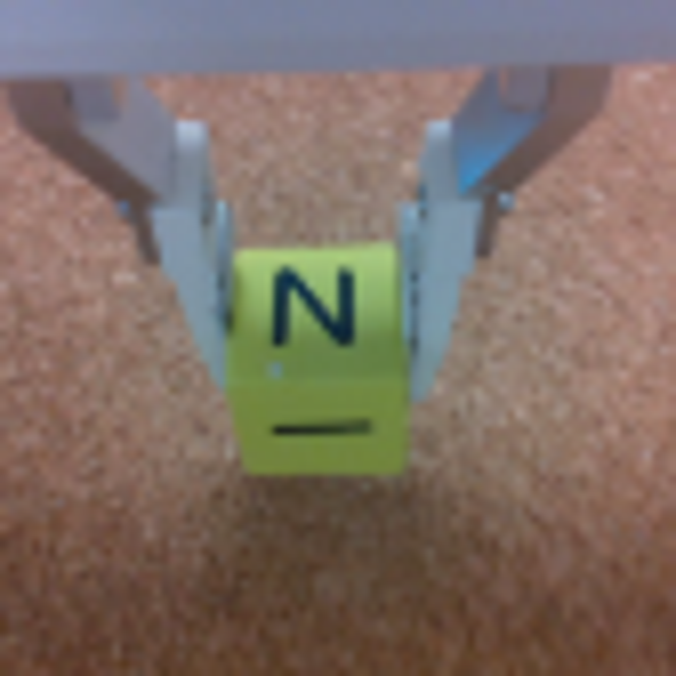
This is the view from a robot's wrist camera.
The spot at pixel [333, 293] is how far from the camera? A rough figure will do. Around 17 centimetres.
Estimate depth: the spot at pixel [511, 406]. A rough figure will do. Around 24 centimetres.
Which is nearest the camera out of the spot at pixel [422, 470] and the spot at pixel [655, 213]? The spot at pixel [422, 470].
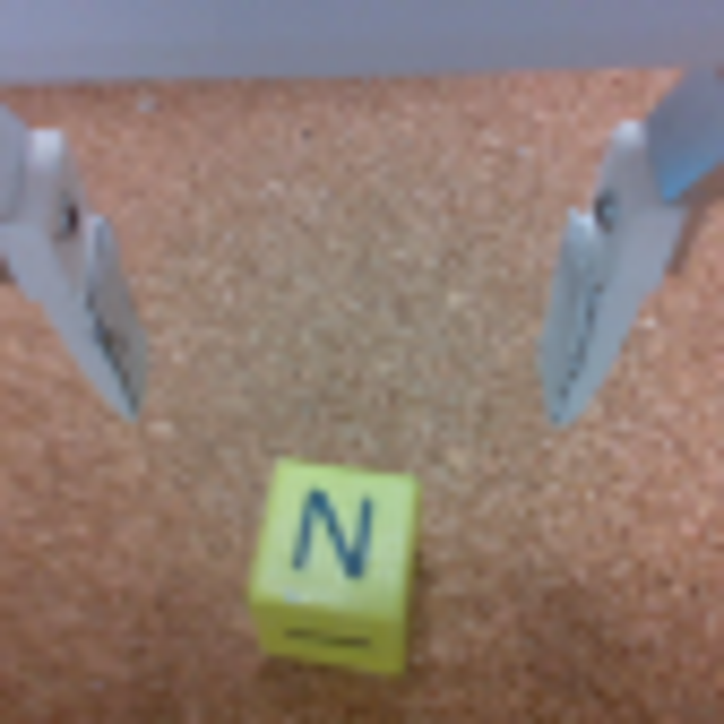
The spot at pixel [469, 607] is how far from the camera? A rough figure will do. Around 23 centimetres.
Estimate depth: the spot at pixel [357, 504]. A rough figure will do. Around 21 centimetres.
